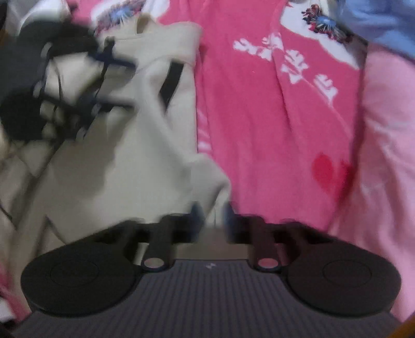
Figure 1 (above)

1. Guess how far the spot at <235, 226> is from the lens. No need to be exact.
I'd say 9 cm.
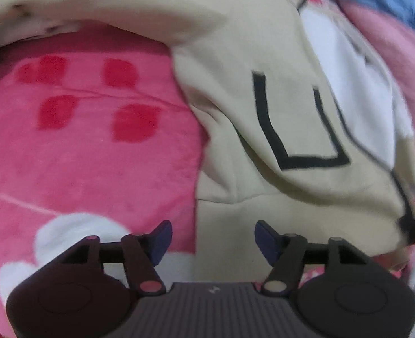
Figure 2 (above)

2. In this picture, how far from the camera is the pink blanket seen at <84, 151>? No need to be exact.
Looks like 17 cm.
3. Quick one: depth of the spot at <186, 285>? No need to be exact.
That's 6 cm.
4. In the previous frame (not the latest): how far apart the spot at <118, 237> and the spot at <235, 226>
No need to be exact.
My estimate is 6 cm.
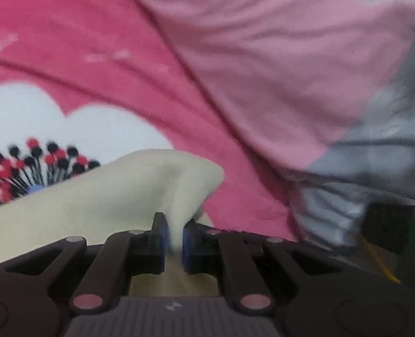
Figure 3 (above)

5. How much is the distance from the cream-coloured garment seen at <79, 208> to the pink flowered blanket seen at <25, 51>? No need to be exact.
Estimated: 19 cm.
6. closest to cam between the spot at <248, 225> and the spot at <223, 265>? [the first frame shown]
The spot at <223, 265> is in front.
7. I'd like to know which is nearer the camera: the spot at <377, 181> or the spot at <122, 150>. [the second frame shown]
The spot at <122, 150>.
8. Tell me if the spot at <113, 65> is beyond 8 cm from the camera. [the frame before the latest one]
yes
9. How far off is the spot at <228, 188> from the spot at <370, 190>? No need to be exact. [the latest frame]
Just about 13 cm.
